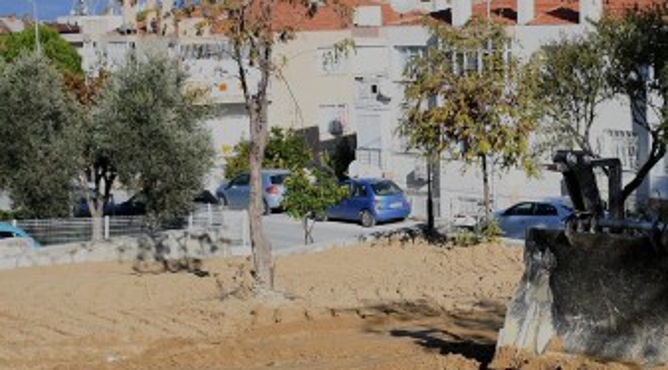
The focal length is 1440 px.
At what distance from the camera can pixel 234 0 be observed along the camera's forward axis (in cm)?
1998

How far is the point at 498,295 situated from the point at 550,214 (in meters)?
12.7

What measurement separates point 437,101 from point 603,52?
371cm

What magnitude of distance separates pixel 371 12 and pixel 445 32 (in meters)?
22.0

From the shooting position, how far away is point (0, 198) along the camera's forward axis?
3885 centimetres

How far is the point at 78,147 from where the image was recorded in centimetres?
3325

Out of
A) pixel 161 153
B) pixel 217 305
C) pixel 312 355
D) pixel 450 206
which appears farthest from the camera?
pixel 450 206

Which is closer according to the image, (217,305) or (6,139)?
(217,305)

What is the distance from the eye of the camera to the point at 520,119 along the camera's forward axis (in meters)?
27.1

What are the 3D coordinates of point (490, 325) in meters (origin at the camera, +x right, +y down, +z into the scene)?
(1.83, 1.65, 16.82)

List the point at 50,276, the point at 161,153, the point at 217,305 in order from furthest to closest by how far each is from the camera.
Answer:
the point at 161,153, the point at 50,276, the point at 217,305

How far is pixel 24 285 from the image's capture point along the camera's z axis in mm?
22048

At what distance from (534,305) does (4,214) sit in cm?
2585

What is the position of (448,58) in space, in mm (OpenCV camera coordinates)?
(2293, -2537, 28648)

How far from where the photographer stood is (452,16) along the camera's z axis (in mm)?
42636

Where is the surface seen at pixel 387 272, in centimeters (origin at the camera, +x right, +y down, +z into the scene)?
(87, 141, 2335)

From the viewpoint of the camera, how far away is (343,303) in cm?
1943

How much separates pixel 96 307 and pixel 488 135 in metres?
9.97

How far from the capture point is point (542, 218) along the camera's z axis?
31829 mm

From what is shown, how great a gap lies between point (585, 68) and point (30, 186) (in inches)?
506

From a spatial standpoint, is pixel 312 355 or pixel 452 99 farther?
pixel 452 99

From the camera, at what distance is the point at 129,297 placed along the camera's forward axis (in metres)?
20.9

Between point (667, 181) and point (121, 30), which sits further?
point (121, 30)
